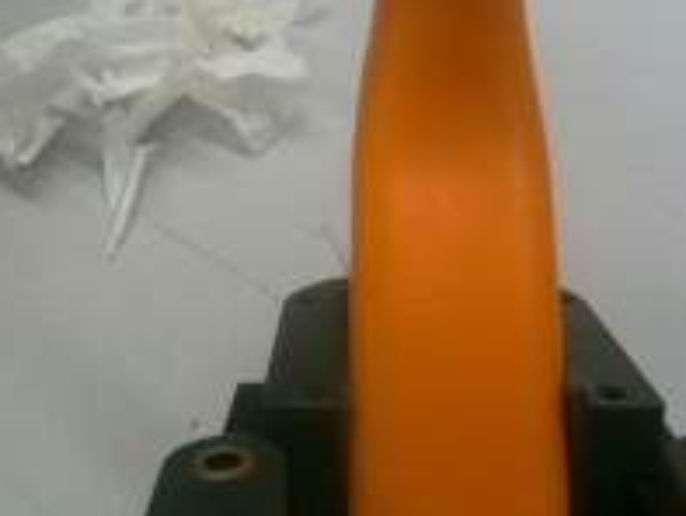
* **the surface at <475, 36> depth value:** 9.2 centimeters
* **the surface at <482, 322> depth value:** 7.9 centimeters
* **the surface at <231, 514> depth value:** 6.3 centimeters
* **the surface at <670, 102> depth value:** 27.2 centimeters
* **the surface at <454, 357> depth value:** 7.8 centimeters
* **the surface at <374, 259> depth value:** 8.4 centimeters
